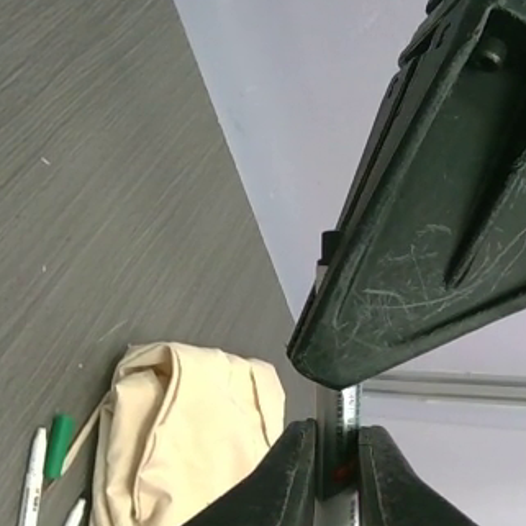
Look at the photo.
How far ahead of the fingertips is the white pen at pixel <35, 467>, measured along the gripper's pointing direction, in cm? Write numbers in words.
Thirteen centimetres.
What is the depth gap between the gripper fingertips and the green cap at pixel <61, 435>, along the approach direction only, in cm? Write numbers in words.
Fifteen centimetres.
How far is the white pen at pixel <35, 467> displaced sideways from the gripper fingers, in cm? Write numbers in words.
Left twenty centimetres.
